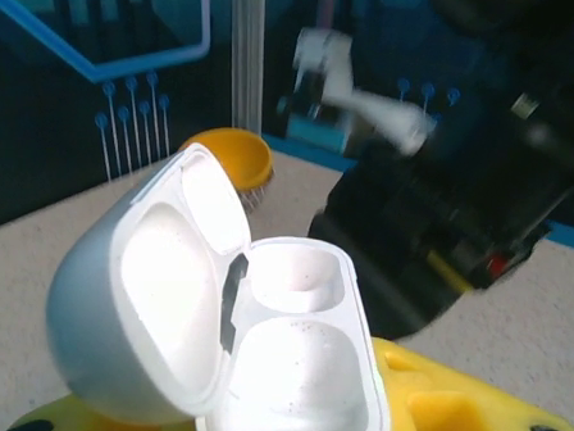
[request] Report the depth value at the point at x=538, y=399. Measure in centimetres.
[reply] 39.2 centimetres
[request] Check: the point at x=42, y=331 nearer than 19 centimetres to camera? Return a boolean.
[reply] False
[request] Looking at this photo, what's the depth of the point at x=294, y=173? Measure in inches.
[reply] 28.7 inches
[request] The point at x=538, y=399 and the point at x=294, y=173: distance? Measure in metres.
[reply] 0.434 metres
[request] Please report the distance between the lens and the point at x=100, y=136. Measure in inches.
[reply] 25.9 inches
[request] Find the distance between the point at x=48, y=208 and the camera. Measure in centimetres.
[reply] 61.8 centimetres
